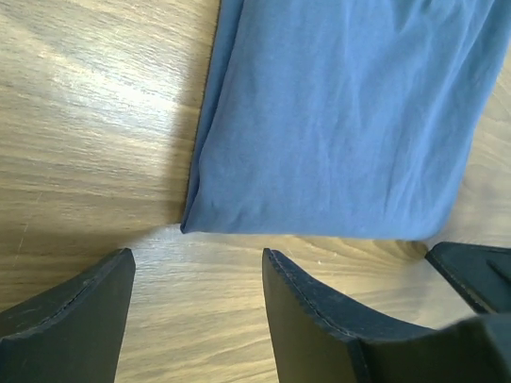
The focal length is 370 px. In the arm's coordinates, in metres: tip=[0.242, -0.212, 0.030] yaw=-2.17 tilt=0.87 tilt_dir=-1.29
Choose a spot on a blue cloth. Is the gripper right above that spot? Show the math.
Blue cloth: pixel (348, 91)
Going straight down, the gripper lands at: (171, 243)
Offset right in the image ≈ 0.107 m
Offset up in the image ≈ 0.067 m
Image right, in the arm's axes = (cos(yaw), sin(yaw)) = (cos(-2.17), sin(-2.17)) = (-0.564, -0.826)
Image up, in the arm's axes = (-sin(yaw), cos(yaw)) = (0.826, -0.564)
Move = offset right * image right + offset up * image up = 0.107 * (-0.564, -0.826) + 0.067 * (0.826, -0.564) = (-0.005, -0.126) m
Target = tip + move = (0.242, -0.212) + (-0.005, -0.126) = (0.237, -0.338) m
Length of the move = sqrt((-0.005)^2 + (-0.126)^2) = 0.126 m
Lined up (within 0.02 m)? 0.126 >= 0.02, so no
